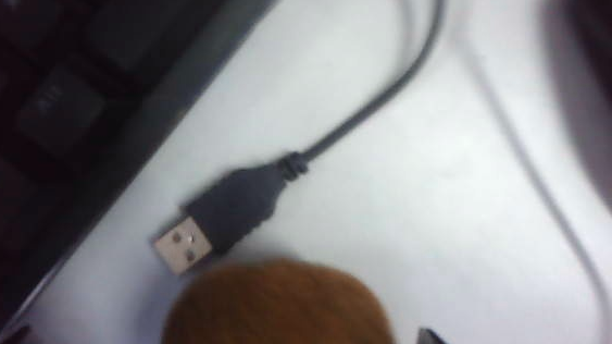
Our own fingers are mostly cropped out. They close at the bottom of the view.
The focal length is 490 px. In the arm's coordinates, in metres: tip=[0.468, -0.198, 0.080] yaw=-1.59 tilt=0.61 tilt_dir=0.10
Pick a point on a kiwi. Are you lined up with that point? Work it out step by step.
Kiwi: at (279, 333)
Where the gripper would land if lowered straight down: (234, 319)
Offset right in the picture: about 0.010 m
Offset up in the picture: about -0.002 m
Picture right, in the arm's axes = (cos(yaw), sin(yaw)) = (cos(-1.59), sin(-1.59)) = (-0.019, -1.000)
Picture up, in the arm's axes = (-sin(yaw), cos(yaw)) = (1.000, -0.019)
Move = offset right * picture right + offset up * picture up = 0.010 * (-0.019, -1.000) + (-0.002) * (1.000, -0.019) = (-0.002, -0.010) m
New position = tip + move = (0.468, -0.198) + (-0.002, -0.010) = (0.466, -0.208) m
Length of the move = sqrt((-0.002)^2 + (-0.010)^2) = 0.010 m
Lined up (within 0.02 m)? 0.010 < 0.02, so yes
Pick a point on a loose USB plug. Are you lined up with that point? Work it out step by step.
Loose USB plug: at (210, 222)
Where the gripper would land if lowered straight down: (234, 319)
Offset right in the picture: about -0.011 m
Offset up in the picture: about 0.019 m
Picture right, in the arm's axes = (cos(yaw), sin(yaw)) = (cos(-1.59), sin(-1.59)) = (-0.019, -1.000)
Picture up, in the arm's axes = (-sin(yaw), cos(yaw)) = (1.000, -0.019)
Move = offset right * picture right + offset up * picture up = -0.011 * (-0.019, -1.000) + 0.019 * (1.000, -0.019) = (0.019, 0.011) m
New position = tip + move = (0.468, -0.198) + (0.019, 0.011) = (0.487, -0.187) m
Length of the move = sqrt(0.019^2 + 0.011^2) = 0.022 m
Lined up (within 0.02 m)? 0.022 >= 0.02, so no
